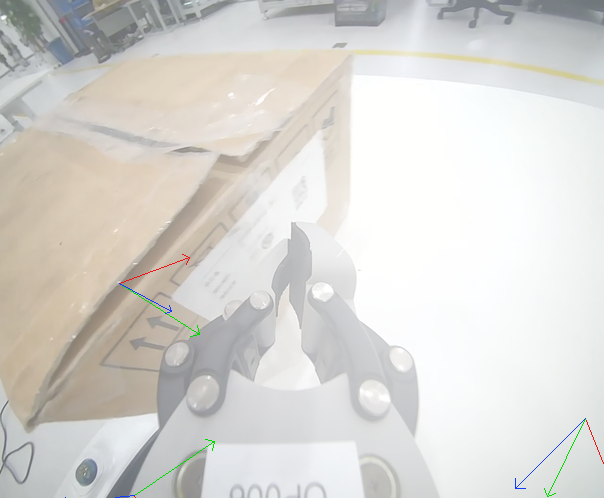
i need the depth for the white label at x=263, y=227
About 13.7 centimeters
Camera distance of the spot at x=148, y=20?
About 368.2 centimeters
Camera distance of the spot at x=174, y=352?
About 7.0 centimeters
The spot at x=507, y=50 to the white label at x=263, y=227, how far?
About 244.9 centimeters
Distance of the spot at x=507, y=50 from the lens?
About 140.7 centimeters
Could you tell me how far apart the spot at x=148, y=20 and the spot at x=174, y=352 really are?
About 595.9 centimeters
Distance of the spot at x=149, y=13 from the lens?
About 353.7 centimeters
